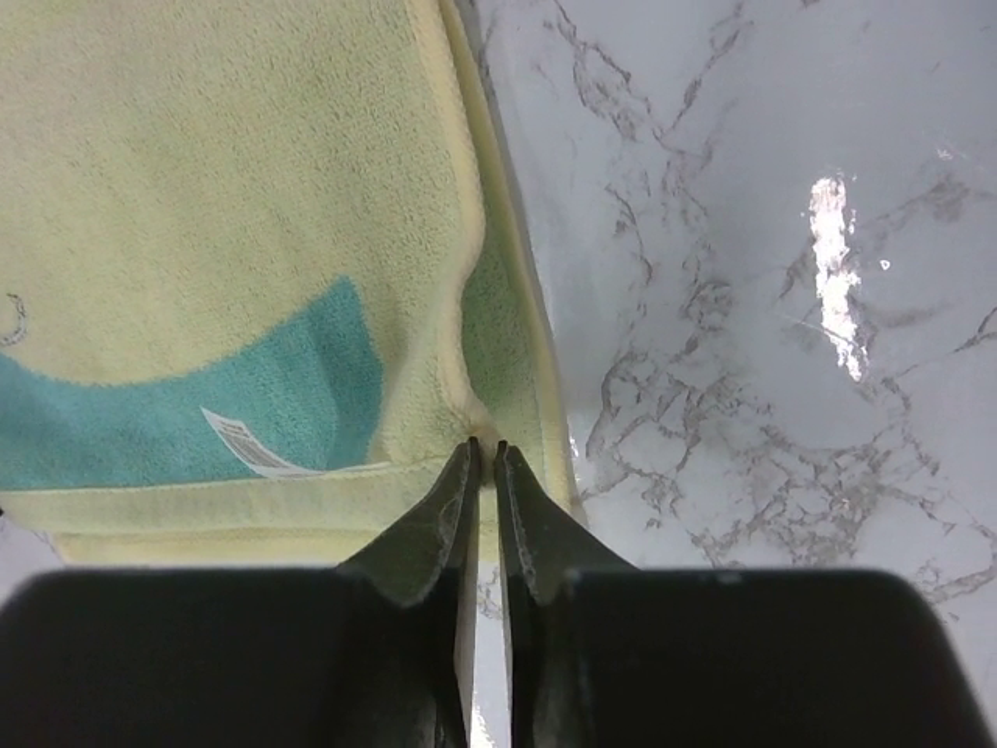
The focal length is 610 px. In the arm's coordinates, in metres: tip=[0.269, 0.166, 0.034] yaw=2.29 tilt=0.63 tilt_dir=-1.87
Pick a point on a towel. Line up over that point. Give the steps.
Towel: at (271, 296)
Spot straight below the gripper: (513, 429)
Gap right in the picture ≈ -0.073 m
Gap up in the picture ≈ 0.032 m
Picture right, in the arm's axes = (cos(yaw), sin(yaw)) = (cos(2.29), sin(2.29)) = (-0.659, 0.752)
Picture up, in the arm's axes = (-sin(yaw), cos(yaw)) = (-0.752, -0.659)
Move = gap right * picture right + gap up * picture up = -0.073 * (-0.659, 0.752) + 0.032 * (-0.752, -0.659) = (0.024, -0.076) m
Target = tip + move = (0.269, 0.166) + (0.024, -0.076) = (0.293, 0.090) m
Distance to move = sqrt(0.024^2 + (-0.076)^2) = 0.080 m
Already lined up (within 0.02 m)? 0.080 >= 0.02, so no
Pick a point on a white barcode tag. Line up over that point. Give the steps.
White barcode tag: at (257, 458)
Spot straight below the gripper: (513, 429)
Gap right in the picture ≈ -0.088 m
Gap up in the picture ≈ -0.024 m
Picture right, in the arm's axes = (cos(yaw), sin(yaw)) = (cos(2.29), sin(2.29)) = (-0.659, 0.752)
Picture up, in the arm's axes = (-sin(yaw), cos(yaw)) = (-0.752, -0.659)
Move = gap right * picture right + gap up * picture up = -0.088 * (-0.659, 0.752) + (-0.024) * (-0.752, -0.659) = (0.076, -0.050) m
Target = tip + move = (0.269, 0.166) + (0.076, -0.050) = (0.345, 0.116) m
Distance to move = sqrt(0.076^2 + (-0.050)^2) = 0.091 m
Already lined up (within 0.02 m)? 0.091 >= 0.02, so no
